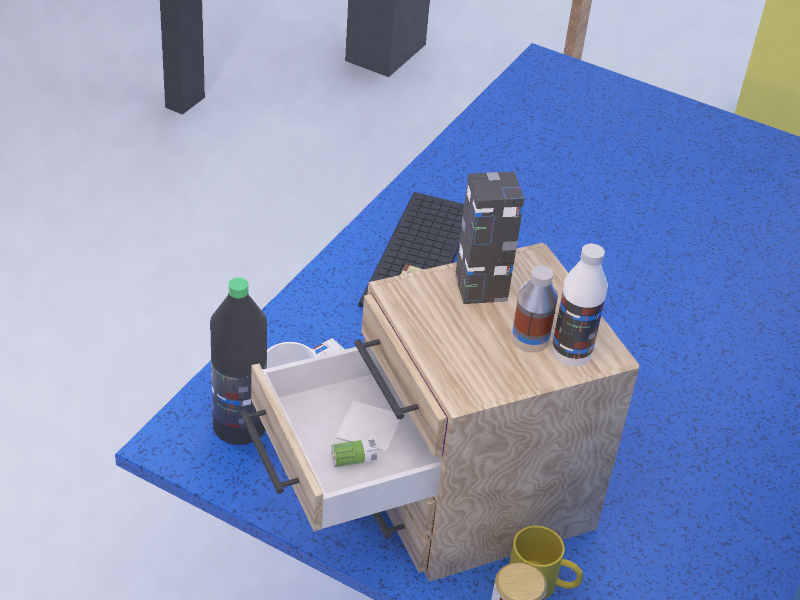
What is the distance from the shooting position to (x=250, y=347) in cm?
209.8

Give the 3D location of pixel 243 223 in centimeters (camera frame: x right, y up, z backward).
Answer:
(-45.6, 22.3, -398.5)

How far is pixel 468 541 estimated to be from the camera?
203.1 cm

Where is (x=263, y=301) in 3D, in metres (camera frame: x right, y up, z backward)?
(-0.373, -0.004, -3.739)

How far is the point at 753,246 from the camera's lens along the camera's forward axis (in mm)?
2725

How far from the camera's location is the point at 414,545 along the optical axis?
2047 mm

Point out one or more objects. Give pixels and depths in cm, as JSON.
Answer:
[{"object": "mug", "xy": [546, 553], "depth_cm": 207.4}, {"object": "tile", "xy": [369, 425], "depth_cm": 203.0}]

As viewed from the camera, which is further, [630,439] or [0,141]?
[0,141]

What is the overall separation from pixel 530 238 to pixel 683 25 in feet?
8.586

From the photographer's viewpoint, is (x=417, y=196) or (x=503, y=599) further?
(x=417, y=196)

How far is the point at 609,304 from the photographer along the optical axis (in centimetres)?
256.3

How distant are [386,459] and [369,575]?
198 millimetres

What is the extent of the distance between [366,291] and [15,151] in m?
2.032

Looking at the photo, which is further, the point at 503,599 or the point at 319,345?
the point at 319,345

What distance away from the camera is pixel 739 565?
212.4 centimetres

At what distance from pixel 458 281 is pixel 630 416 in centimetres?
50.6

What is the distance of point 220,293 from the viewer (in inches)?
147.68

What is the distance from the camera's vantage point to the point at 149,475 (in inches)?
86.11
